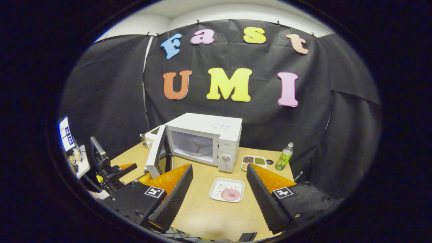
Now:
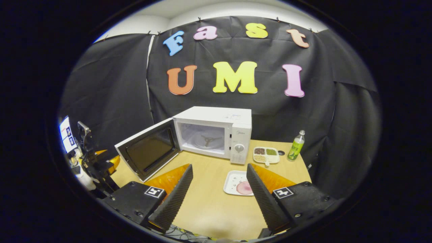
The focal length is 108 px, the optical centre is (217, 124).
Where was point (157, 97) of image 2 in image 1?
[152, 100]
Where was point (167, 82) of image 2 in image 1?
[162, 86]
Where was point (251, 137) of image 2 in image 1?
[240, 146]
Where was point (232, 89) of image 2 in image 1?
[225, 97]
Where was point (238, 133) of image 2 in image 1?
[225, 144]
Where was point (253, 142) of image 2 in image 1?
[242, 151]
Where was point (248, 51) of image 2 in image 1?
[244, 57]
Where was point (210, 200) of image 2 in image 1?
[196, 204]
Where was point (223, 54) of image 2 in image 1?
[219, 59]
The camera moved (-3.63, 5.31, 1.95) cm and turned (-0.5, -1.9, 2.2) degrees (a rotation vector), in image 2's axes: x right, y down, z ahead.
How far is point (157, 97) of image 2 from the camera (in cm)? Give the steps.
In image 1: (152, 100)
Lens distortion: too large to triangulate
Estimated depth ≈ 98.8 cm
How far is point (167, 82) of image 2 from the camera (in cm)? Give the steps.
In image 1: (162, 86)
Lens distortion: too large to triangulate
Estimated depth ≈ 92.6 cm
